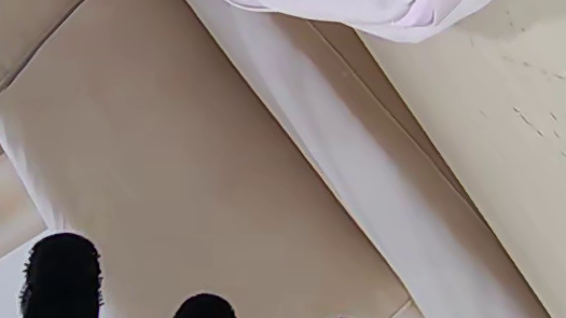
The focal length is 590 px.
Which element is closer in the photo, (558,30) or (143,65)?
(558,30)

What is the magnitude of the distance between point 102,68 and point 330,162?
0.700 ft

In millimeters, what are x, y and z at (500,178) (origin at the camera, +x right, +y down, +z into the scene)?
(144, 14, 412)

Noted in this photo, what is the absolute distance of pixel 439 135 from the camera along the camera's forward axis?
476mm

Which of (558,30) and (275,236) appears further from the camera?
(275,236)

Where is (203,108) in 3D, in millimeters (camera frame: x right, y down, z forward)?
(-69, -43, 499)

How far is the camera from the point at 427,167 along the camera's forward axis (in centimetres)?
46.4

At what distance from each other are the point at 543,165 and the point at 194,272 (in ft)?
0.851

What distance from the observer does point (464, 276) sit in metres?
0.436

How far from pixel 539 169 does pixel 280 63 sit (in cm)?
22.2

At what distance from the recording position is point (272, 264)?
459mm

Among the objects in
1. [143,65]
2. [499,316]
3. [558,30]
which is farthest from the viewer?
[143,65]

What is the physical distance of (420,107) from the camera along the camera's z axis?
1.564ft

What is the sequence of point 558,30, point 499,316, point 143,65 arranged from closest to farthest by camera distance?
point 558,30 < point 499,316 < point 143,65

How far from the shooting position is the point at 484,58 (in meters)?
0.345

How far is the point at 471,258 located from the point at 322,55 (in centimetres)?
19.5

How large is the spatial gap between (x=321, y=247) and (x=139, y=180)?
6.28 inches

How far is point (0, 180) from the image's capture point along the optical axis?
516 millimetres

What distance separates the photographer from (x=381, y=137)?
0.470m

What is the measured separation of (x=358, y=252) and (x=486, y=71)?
0.173 meters

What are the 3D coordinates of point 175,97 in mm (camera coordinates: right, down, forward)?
(-94, -52, 501)

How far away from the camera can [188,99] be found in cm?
50.1
